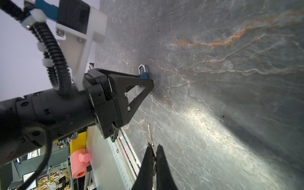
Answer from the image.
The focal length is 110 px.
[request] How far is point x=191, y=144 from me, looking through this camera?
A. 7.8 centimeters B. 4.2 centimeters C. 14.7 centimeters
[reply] C
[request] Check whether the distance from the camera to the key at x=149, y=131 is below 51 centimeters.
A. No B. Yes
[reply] B
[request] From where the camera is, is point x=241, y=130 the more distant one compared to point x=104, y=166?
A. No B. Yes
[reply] A
